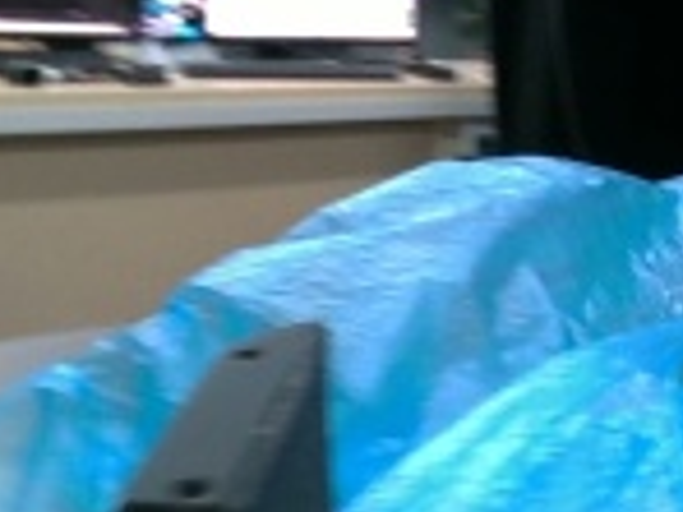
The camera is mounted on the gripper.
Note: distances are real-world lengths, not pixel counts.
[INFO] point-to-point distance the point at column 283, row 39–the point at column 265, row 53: 0.05 meters.
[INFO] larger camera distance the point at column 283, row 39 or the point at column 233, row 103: The point at column 283, row 39.
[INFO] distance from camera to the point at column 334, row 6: 2.32 meters.
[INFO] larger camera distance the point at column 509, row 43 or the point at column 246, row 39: The point at column 246, row 39.
